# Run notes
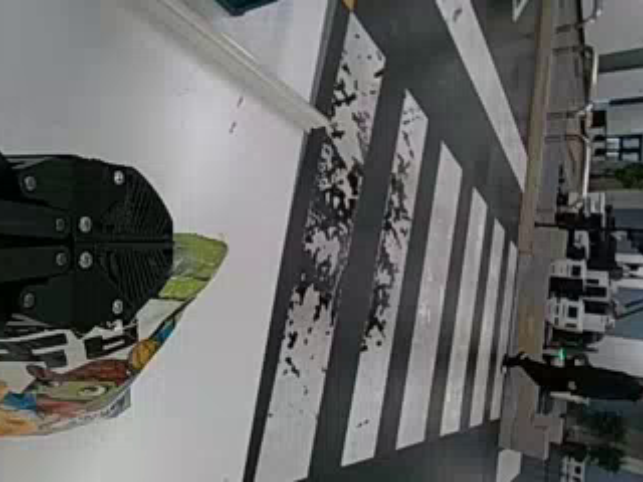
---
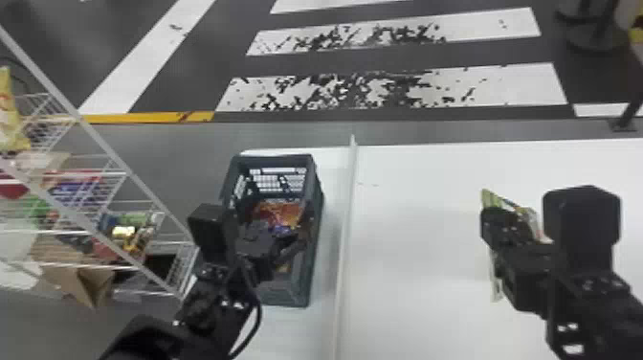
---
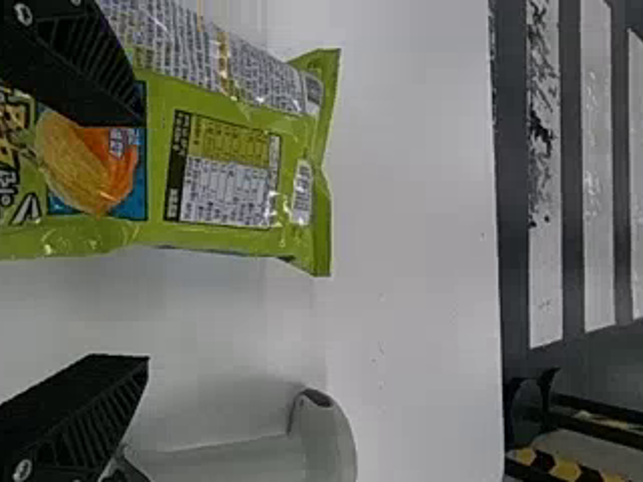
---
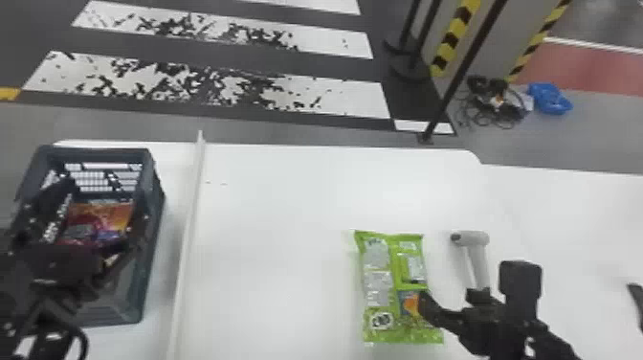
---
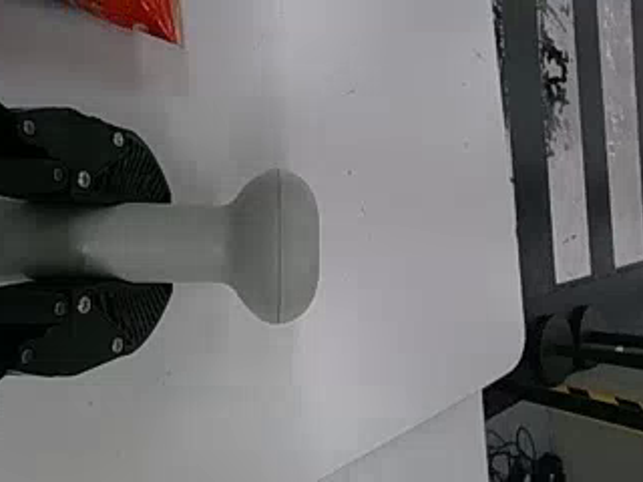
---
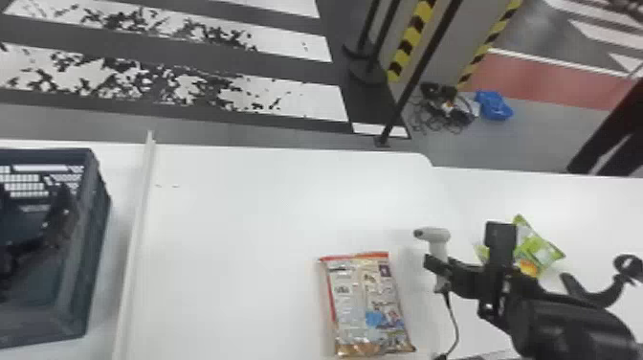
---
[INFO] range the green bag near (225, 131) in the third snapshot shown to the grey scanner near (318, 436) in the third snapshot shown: 0.7 ft
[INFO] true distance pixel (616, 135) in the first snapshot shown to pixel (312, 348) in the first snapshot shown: 46.8 ft
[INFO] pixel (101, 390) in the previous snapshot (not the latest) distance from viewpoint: 0.7 ft
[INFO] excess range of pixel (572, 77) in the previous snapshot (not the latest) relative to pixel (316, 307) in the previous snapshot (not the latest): 6.6 ft
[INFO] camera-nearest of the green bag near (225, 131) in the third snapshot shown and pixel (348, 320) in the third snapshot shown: the green bag near (225, 131) in the third snapshot shown
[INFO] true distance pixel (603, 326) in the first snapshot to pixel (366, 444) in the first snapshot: 25.6 ft
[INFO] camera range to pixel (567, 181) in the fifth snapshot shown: 7.4 ft
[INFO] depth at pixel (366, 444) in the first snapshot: 8.4 ft
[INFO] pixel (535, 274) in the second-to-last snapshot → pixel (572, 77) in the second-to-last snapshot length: 3.7 ft
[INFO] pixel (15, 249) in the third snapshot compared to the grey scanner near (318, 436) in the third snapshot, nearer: pixel (15, 249) in the third snapshot
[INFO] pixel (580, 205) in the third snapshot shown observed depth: 8.9 ft
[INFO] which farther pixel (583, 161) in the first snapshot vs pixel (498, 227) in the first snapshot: pixel (583, 161) in the first snapshot
